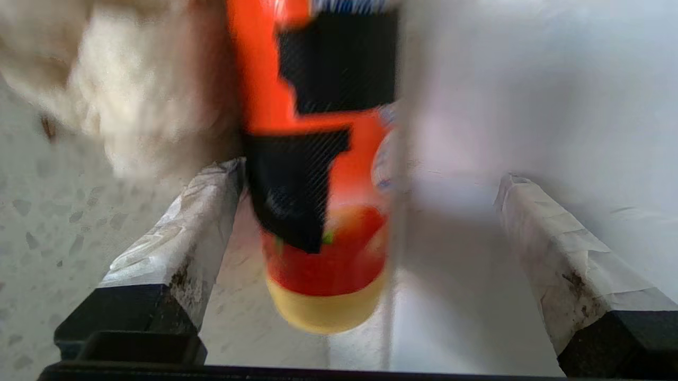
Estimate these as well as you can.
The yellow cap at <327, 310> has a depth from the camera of 13.5 cm.
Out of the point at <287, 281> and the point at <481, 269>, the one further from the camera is the point at <481, 269>.
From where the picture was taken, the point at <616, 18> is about 9.7 cm away.
